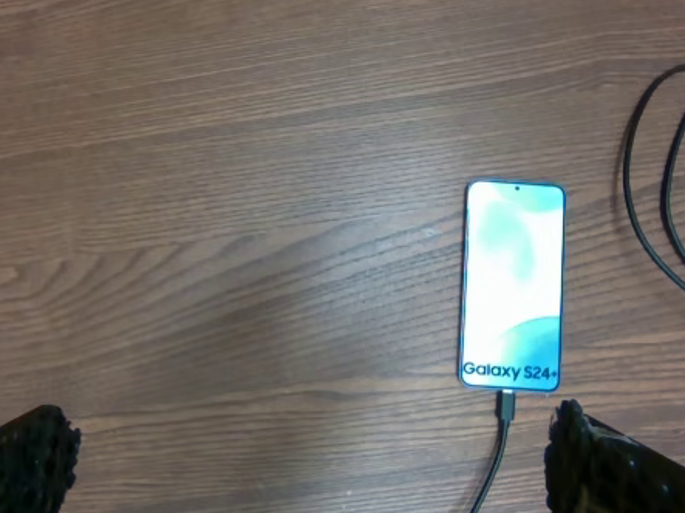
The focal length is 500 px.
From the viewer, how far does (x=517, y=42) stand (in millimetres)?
415

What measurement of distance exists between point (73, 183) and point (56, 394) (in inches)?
6.53

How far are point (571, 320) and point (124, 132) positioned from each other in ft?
1.25

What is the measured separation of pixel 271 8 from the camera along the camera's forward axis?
0.41 m

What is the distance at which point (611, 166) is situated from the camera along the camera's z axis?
1.343ft

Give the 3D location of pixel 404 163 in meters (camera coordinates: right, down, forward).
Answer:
(0.048, -0.074, 0.402)

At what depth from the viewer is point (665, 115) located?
415 mm

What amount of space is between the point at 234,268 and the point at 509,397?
230 mm

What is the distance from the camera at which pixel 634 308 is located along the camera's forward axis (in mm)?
400

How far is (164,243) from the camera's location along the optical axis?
15.25 inches

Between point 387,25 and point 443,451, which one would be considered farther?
point 387,25

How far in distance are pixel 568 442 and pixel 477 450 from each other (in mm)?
315

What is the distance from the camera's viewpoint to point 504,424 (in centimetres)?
38.0

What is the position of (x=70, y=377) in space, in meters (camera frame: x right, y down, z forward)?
(-0.210, 0.093, 0.374)

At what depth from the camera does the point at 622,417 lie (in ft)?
1.29

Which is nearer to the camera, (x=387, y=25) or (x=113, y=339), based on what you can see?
(x=113, y=339)

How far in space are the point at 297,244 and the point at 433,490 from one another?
0.698 feet

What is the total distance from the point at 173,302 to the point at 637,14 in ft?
1.45

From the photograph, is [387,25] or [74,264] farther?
[387,25]

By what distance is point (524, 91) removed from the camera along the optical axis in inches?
16.21

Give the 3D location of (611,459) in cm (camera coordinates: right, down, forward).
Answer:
(4.3, 3.2, 8.2)
